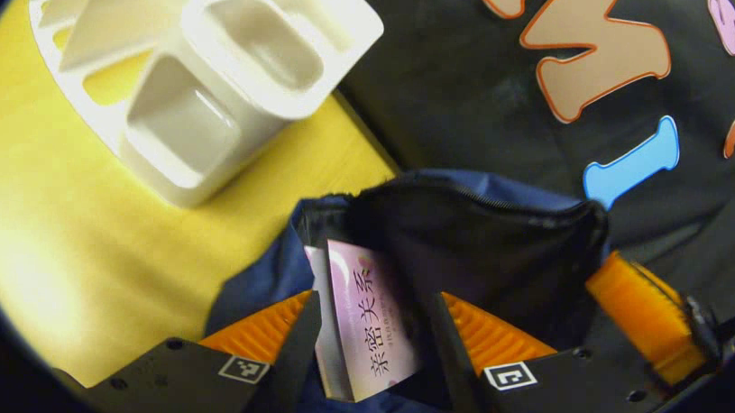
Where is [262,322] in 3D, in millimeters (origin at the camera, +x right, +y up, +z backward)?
(-45, -58, -110)

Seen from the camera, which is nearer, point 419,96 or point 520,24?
point 520,24

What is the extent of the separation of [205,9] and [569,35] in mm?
451

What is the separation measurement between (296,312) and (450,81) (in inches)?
16.79

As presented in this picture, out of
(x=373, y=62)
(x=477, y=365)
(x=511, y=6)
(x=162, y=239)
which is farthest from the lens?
(x=373, y=62)

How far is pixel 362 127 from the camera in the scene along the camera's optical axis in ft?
1.70

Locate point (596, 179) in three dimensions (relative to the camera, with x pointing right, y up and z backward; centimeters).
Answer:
(48.6, 4.5, -47.2)

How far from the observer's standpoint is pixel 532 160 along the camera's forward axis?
0.47 metres

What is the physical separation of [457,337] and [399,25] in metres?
0.43

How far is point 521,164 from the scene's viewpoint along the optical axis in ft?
1.60

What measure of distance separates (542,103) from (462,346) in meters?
0.46

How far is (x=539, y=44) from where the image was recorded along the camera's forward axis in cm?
30.2

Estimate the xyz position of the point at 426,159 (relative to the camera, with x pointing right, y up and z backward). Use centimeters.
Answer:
(11.4, 10.3, -54.3)

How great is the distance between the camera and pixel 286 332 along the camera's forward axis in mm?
105

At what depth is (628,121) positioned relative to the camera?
34.2 cm

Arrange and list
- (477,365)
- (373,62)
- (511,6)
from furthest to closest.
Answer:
(373,62) → (511,6) → (477,365)

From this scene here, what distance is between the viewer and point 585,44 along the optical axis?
0.891 ft

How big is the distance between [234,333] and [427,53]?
0.44 meters

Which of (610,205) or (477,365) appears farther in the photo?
(610,205)

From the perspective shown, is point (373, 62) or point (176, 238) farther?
point (373, 62)

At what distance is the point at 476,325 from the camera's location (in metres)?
0.11

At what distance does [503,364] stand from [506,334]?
0.03 meters

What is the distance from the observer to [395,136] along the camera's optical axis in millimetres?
519
